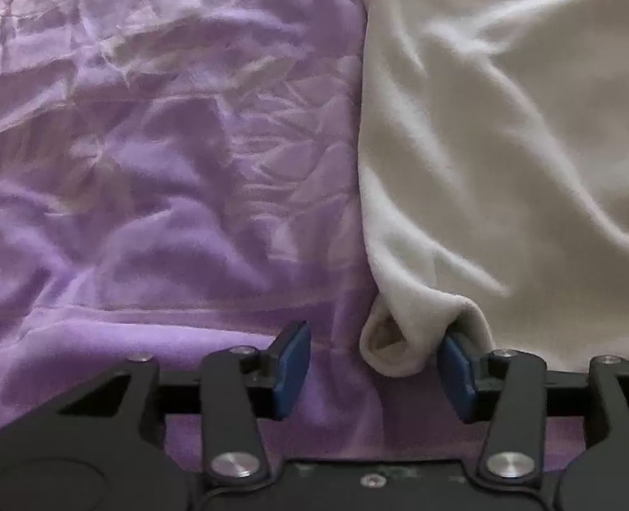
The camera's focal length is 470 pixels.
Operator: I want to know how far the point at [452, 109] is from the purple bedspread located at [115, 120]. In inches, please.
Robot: approximately 7 inches
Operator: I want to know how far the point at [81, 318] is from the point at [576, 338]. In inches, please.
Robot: approximately 8 inches
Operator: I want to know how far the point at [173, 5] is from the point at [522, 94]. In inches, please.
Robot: approximately 8 inches
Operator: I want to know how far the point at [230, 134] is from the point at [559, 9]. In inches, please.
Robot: approximately 7 inches
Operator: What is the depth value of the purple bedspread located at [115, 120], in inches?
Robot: approximately 9 inches
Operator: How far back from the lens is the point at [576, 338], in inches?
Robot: approximately 6 inches
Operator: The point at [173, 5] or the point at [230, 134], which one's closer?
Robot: the point at [230, 134]
